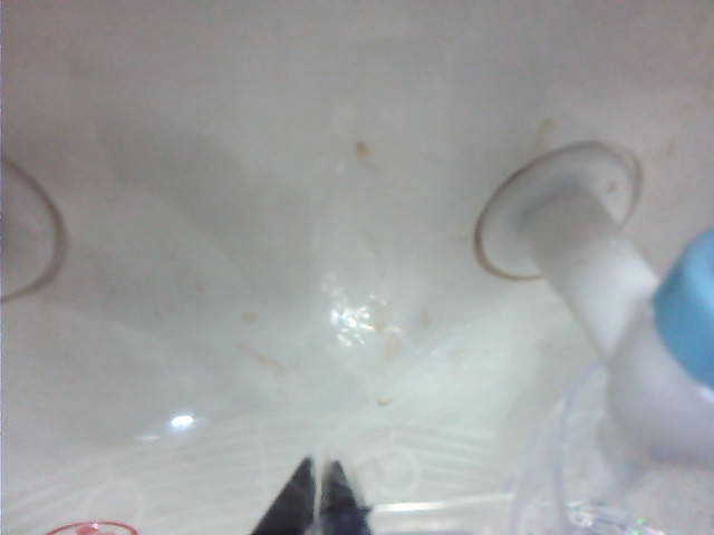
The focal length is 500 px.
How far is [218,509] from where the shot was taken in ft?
0.50

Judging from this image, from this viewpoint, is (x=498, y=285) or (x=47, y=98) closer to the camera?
(x=47, y=98)

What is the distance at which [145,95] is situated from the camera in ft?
0.22

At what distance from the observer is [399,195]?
8.9 centimetres

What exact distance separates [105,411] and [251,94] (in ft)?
0.26

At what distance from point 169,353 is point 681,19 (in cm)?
10.8

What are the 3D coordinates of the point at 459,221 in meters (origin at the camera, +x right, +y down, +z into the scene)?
(0.018, -0.009, 0.096)

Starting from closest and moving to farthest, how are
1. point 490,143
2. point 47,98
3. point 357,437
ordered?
point 47,98
point 490,143
point 357,437

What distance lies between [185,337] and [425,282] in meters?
0.05

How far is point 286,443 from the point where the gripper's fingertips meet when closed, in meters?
0.04

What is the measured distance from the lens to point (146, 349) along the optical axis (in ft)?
0.33

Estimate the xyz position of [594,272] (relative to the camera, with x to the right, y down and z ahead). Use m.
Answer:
(0.039, 0.001, 0.087)

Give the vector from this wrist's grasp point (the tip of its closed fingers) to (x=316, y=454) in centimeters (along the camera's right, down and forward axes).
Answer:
(-0.5, 1.4, 4.8)

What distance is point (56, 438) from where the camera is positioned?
0.370ft

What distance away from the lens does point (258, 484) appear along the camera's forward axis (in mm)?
148

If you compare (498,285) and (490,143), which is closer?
(490,143)

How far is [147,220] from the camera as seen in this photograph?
80 mm

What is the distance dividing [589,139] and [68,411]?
0.12m

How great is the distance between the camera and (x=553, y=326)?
5.09 inches

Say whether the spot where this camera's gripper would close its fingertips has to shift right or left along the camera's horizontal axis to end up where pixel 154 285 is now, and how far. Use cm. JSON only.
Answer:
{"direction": "left", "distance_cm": 2.8}

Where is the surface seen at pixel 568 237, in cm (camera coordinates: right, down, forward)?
(3.6, -0.6, 9.2)

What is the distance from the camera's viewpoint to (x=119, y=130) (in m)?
0.07

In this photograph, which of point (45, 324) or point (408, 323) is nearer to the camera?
point (45, 324)

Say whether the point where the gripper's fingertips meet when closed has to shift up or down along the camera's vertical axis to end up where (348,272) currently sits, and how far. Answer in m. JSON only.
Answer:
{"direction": "up", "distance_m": 0.037}

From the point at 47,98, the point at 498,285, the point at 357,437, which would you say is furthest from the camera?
the point at 357,437

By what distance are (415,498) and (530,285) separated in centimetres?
10.4

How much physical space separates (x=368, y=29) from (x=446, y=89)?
1.5cm
